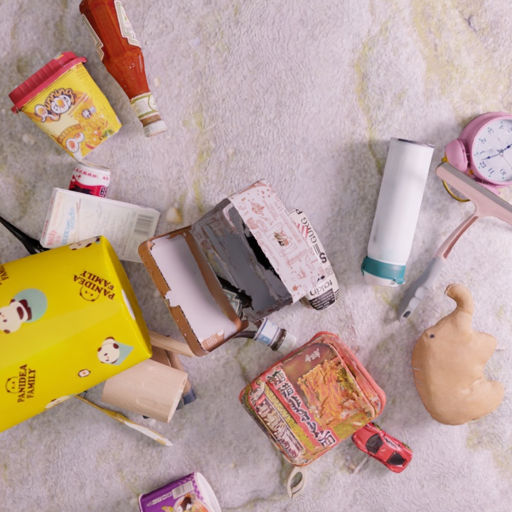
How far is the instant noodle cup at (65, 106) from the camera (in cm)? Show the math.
Endpoints: (37, 70), (96, 146)
True size ≈ 13.8 cm
Size in pixels = sqrt((96 - 37)^2 + (146 - 70)^2) = 96 px
Focal length ≈ 650 px
Distance from the camera = focal length * true size / size in pixels = 650 * 13.8 / 96 = 93.4 cm
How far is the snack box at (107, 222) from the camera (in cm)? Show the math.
Endpoints: (47, 211), (154, 235)
True size ≈ 16.1 cm
Size in pixels = sqrt((154 - 47)^2 + (235 - 211)^2) = 110 px
Distance from the camera = focal length * true size / size in pixels = 650 * 16.1 / 110 = 95.1 cm
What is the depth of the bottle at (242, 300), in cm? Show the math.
Endpoints: (217, 276), (295, 344)
True size ≈ 16.1 cm
Size in pixels = sqrt((295 - 217)^2 + (344 - 276)^2) = 103 px
Distance from the camera = focal length * true size / size in pixels = 650 * 16.1 / 103 = 101.6 cm
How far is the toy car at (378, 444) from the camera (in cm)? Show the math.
Endpoints: (357, 430), (408, 465)
True size ≈ 10.1 cm
Size in pixels = sqrt((408 - 357)^2 + (465 - 430)^2) = 62 px
Distance from the camera = focal length * true size / size in pixels = 650 * 10.1 / 62 = 105.9 cm
